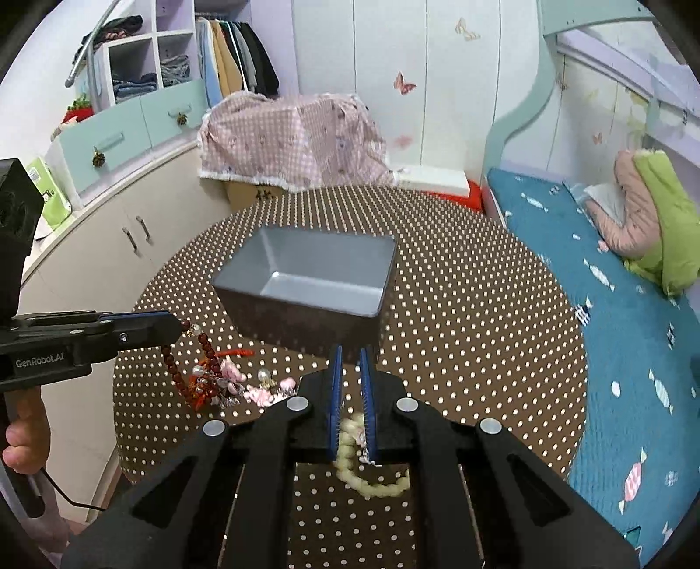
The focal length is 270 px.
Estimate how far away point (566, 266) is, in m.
0.71
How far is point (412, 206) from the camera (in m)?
0.43
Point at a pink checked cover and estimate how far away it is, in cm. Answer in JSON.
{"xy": [290, 143], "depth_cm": 86.1}
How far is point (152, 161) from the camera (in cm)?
77.4
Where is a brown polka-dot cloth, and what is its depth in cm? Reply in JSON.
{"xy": [482, 338], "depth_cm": 23.4}
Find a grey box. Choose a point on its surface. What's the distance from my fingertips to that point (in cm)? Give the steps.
Where the fingertips would meet: at (351, 359), depth ≈ 12.9 cm
Grey box: at (307, 291), depth ≈ 29.1 cm
Forward = object depth - fingertip depth = 29.1 - 12.9 = 16.2 cm
Right of the fingertips ≈ -4.7 cm
Down from the fingertips ≈ -3.0 cm
Total distance = √(forward² + right² + down²) = √(16.2² + (-4.7)² + (-3.0)²) = 17.1 cm
